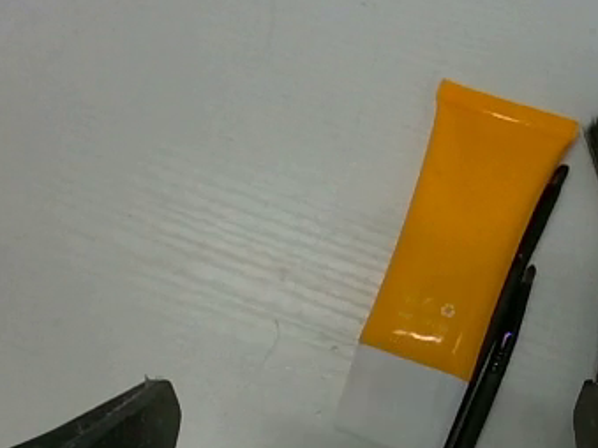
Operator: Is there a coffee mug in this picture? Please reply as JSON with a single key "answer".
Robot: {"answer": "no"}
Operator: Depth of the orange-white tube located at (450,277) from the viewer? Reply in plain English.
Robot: The orange-white tube located at (450,277) has a depth from the camera of 0.203 m.
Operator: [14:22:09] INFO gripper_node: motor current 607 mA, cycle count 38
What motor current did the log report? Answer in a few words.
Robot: 607 mA
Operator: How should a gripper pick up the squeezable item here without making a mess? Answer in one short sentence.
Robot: Grip it gently around the body so that its contents don't get squeezed out.
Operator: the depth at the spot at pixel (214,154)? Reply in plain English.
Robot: In this image, the depth of the spot at pixel (214,154) is roughly 0.243 m.
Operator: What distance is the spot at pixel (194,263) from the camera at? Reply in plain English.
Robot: The spot at pixel (194,263) has a depth from the camera of 0.236 m.
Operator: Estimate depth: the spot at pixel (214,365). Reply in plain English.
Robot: Seen from the camera, the spot at pixel (214,365) lies at a depth of 0.227 m.
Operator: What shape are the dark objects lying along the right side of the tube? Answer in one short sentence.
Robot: They are long, thin and stick-like.
